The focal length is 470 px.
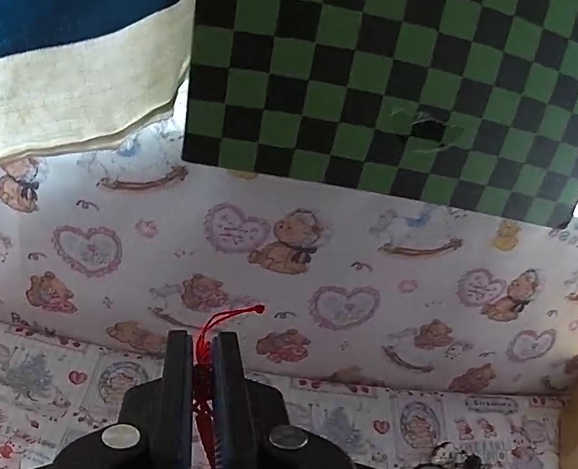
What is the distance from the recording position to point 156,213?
0.662 feet

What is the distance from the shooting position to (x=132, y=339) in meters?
0.247

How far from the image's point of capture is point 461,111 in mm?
155

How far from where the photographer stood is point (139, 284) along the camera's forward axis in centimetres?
22.4

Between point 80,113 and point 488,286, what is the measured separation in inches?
8.17

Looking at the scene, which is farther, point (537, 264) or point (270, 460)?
point (537, 264)

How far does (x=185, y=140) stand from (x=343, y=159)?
2.23 inches

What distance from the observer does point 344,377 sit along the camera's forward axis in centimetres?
27.3

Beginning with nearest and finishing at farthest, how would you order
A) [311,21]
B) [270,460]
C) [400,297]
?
[270,460], [311,21], [400,297]

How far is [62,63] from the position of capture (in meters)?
0.128

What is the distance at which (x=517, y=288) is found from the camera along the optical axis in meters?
0.234

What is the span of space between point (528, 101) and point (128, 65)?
0.466 ft

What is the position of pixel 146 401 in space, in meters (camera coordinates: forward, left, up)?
(0.089, 0.028, -0.035)

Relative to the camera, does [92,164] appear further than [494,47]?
Yes

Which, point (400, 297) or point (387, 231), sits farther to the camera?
point (400, 297)

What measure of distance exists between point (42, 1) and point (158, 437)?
0.396ft

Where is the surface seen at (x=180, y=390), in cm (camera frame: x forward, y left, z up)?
(9.3, 2.2, -3.3)

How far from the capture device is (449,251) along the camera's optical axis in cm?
21.8

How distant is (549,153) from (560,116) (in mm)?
16

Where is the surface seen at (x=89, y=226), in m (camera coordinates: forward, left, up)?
(0.204, 0.092, 0.004)

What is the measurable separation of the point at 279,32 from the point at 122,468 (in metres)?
0.127

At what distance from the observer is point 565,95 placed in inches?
5.94

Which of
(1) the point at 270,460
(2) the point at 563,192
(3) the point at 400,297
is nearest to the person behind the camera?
(1) the point at 270,460
